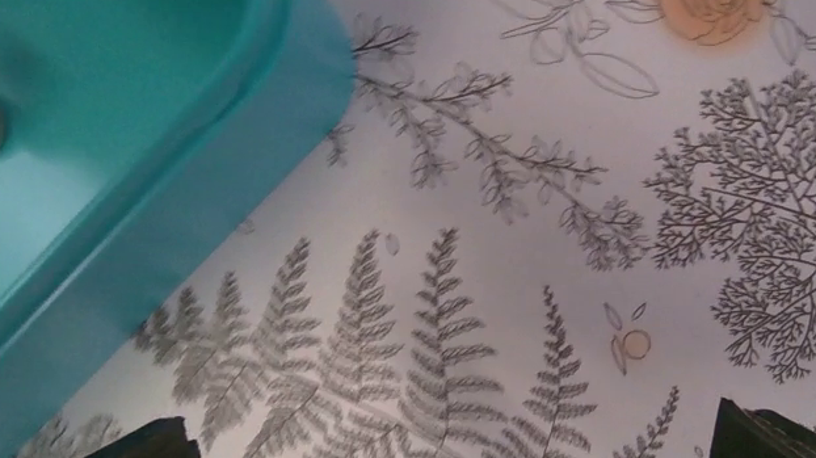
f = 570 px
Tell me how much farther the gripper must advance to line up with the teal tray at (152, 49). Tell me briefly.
Estimated 7.2 centimetres.
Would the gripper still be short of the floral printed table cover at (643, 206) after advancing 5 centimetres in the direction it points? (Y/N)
Y
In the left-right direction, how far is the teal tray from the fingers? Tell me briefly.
Approximately 7.9 centimetres to the left.
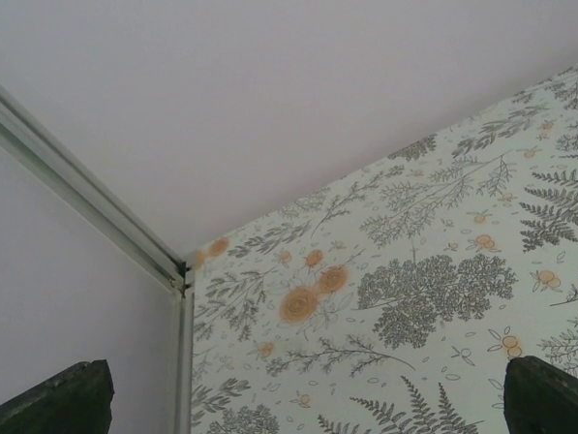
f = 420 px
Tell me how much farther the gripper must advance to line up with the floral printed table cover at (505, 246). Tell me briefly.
Estimated 24.1 centimetres.
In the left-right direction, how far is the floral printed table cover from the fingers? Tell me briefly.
Approximately 16.8 centimetres to the right.
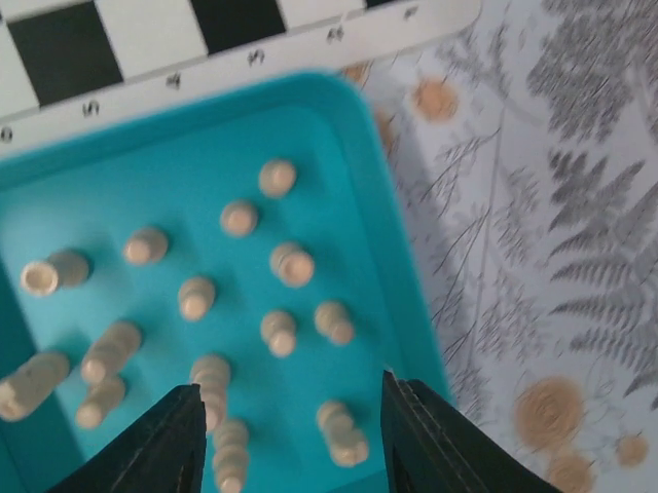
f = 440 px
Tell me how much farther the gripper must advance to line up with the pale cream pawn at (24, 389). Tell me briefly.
Estimated 5.0 centimetres.
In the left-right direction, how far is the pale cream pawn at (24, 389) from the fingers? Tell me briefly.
Approximately 10.4 centimetres to the left.
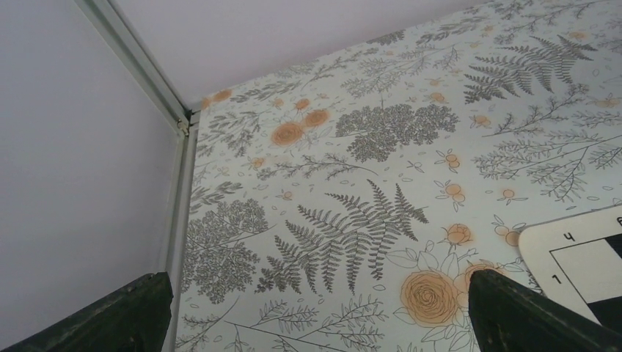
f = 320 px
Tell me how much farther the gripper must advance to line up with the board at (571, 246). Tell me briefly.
Estimated 11.3 centimetres.
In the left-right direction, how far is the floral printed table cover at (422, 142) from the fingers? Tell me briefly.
Approximately 10.7 centimetres to the right.
